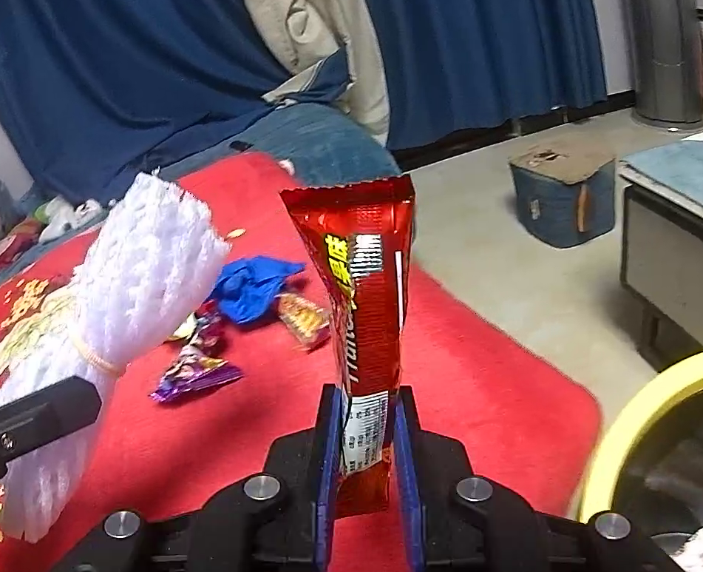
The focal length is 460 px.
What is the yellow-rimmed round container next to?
The red-covered surface
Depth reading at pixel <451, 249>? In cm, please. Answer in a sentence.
It's roughly 140.4 cm from the lens.
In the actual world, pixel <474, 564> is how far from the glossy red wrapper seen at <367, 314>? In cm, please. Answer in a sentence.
The distance is about 5.7 cm.
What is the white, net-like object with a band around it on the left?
White foam netting
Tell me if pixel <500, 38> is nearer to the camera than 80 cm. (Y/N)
N
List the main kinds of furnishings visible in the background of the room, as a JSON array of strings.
["blue curtains", "blue box-like stool", "table"]
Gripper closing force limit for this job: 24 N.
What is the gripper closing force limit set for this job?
The gripper closing force limit is 24 N.
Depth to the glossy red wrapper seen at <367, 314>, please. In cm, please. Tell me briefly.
Estimated at 10.0 cm.
